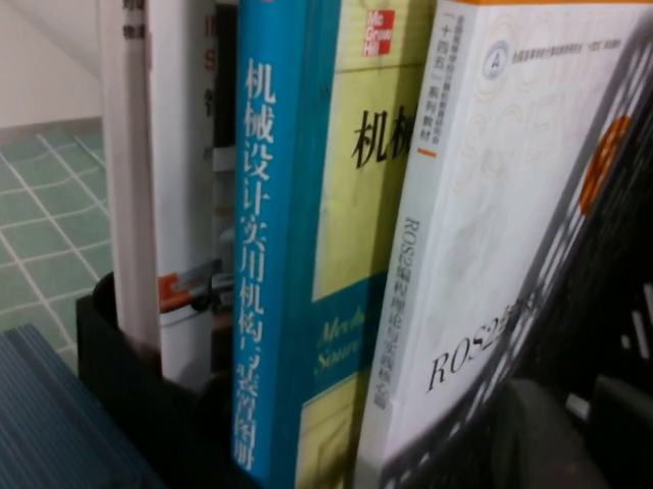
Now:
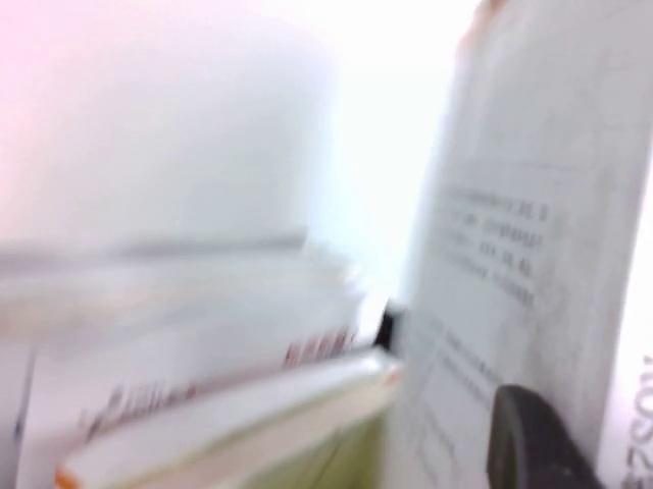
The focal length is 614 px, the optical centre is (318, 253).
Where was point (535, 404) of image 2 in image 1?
on the gripper
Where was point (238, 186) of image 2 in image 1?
out of view
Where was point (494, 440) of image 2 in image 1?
on the gripper
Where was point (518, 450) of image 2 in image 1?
on the gripper
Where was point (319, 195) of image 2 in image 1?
out of view
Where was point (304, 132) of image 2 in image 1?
out of view
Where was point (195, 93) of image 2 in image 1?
out of view
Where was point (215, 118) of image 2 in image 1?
out of view
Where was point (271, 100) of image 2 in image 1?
out of view
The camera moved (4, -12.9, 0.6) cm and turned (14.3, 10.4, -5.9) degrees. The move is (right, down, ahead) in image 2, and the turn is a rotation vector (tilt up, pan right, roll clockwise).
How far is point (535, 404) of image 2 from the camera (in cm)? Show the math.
In image 1: it moves with the camera, so can't triangulate
Depth by eye ≈ 10.0 cm
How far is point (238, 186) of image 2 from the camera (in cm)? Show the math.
In image 1: out of view, so can't triangulate
Depth by eye ≈ 43.6 cm
